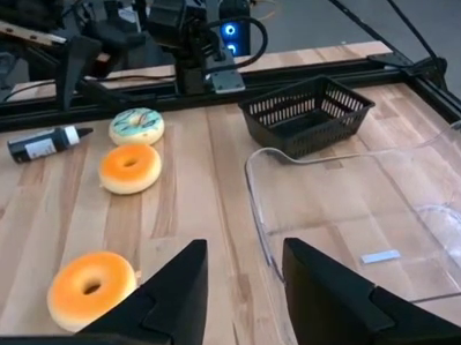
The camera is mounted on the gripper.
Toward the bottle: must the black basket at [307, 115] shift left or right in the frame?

Left.

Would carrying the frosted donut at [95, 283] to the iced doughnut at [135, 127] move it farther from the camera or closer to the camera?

Farther.

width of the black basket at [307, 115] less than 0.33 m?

Yes.

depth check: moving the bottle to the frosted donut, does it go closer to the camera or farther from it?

Closer.

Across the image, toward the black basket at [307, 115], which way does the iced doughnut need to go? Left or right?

Right.

